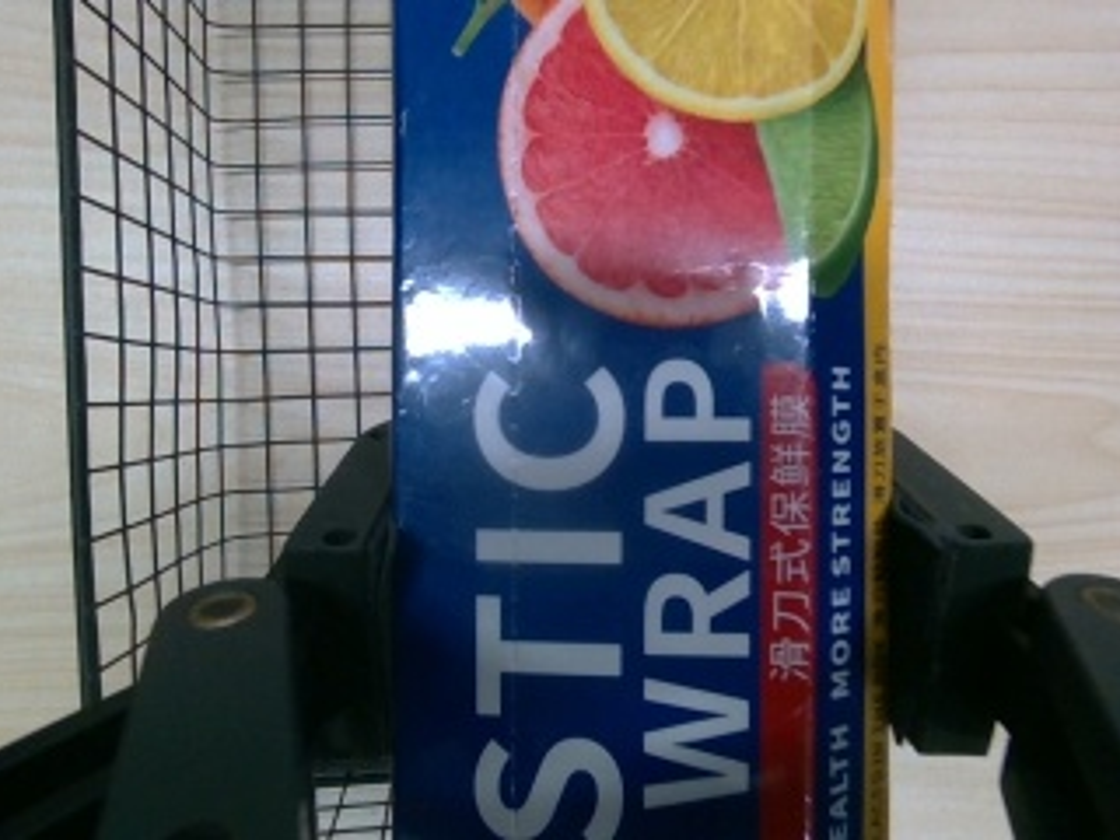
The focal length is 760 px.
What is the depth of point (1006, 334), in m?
0.23
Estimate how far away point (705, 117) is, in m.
0.07
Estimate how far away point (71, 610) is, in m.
0.22
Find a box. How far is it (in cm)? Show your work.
Pixel: (645, 152)
Edges: (397, 419), (887, 419)
Size in the image = 887 - 397 = 490 px
True size: about 4.9 cm
Distance = focal length * true size / size in the image = 760 * 4.9 / 490 = 7.6 cm
